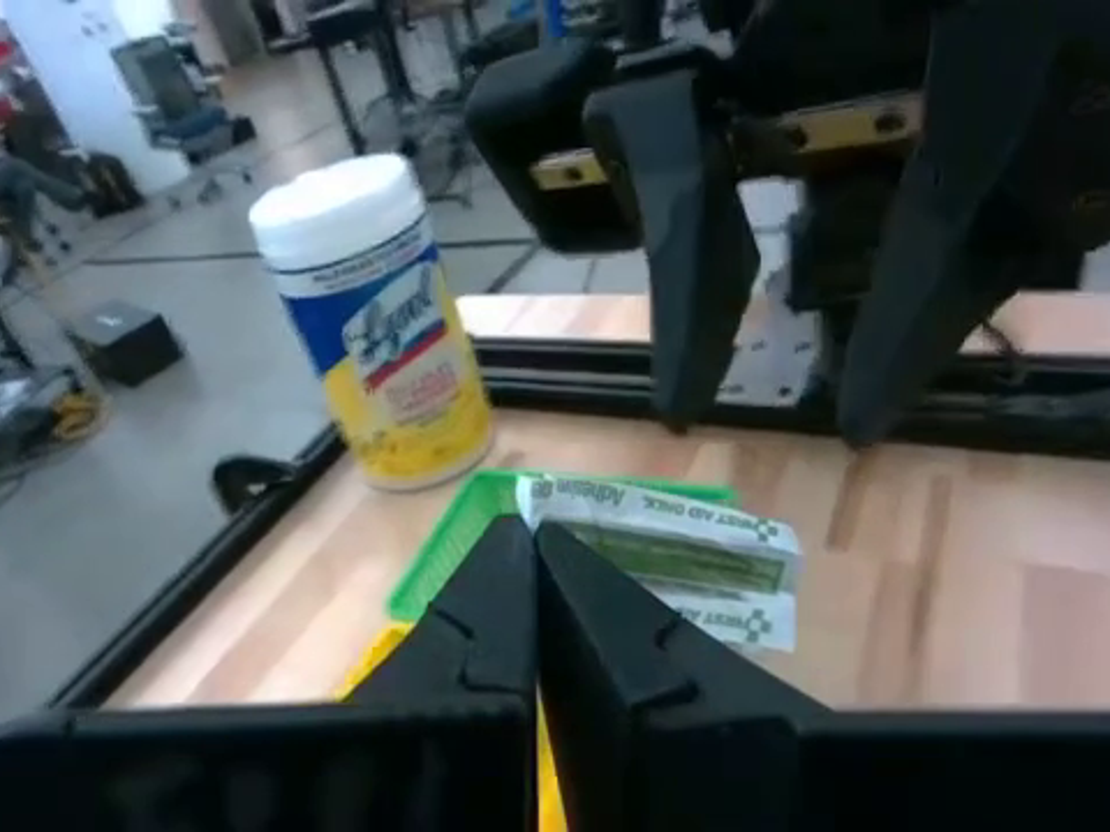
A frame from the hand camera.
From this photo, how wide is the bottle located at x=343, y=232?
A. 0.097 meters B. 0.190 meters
A.
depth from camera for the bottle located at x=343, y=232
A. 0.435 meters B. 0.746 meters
A.
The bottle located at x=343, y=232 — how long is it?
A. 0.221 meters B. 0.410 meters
A.
